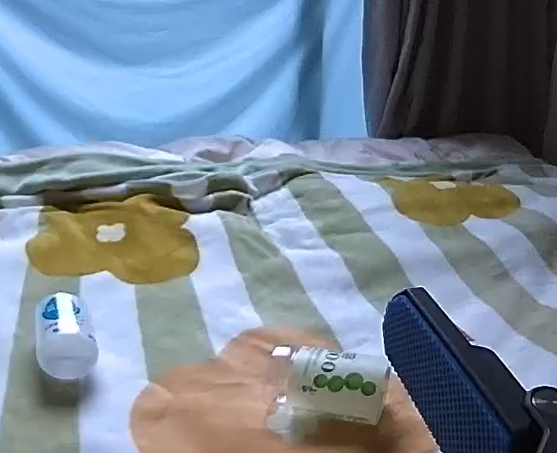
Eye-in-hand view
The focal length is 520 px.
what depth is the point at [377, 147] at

120.2 cm

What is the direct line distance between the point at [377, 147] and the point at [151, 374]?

85.5 cm

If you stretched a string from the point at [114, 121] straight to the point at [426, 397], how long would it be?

124.6 cm

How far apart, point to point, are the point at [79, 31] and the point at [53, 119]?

22.7 cm

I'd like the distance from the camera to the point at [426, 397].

10.2 cm

